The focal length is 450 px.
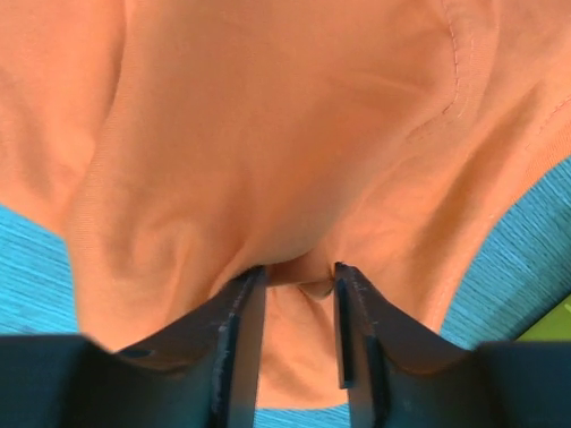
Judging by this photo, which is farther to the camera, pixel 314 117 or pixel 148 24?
pixel 314 117

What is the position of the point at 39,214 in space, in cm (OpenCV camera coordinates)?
(-7.6, 0.0, 14.1)

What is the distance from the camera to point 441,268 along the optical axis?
17.4 centimetres

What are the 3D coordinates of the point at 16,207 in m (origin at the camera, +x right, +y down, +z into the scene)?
(-0.082, -0.002, 0.140)

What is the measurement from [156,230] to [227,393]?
82mm

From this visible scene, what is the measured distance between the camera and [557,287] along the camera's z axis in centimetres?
22.5

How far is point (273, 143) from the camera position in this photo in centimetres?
14.3

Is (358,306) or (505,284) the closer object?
(358,306)

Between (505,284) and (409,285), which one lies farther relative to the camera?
(505,284)

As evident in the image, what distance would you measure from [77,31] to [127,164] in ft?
0.123

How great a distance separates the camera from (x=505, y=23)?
0.138m

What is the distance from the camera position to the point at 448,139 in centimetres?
15.1

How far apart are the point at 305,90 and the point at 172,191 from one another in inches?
2.06

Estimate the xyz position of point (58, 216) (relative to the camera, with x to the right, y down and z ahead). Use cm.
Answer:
(-7.1, 0.1, 14.2)

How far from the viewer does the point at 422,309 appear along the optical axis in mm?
180

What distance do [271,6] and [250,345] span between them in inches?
3.58

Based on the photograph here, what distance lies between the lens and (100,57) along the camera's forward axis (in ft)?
0.415

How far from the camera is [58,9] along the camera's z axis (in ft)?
0.393

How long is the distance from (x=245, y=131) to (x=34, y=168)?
0.207 feet

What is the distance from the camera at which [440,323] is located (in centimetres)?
18.2

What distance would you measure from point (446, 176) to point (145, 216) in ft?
0.354

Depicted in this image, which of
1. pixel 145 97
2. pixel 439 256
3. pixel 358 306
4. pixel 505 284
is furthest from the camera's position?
pixel 505 284

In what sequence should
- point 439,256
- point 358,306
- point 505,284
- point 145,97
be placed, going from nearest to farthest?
point 358,306 < point 145,97 < point 439,256 < point 505,284
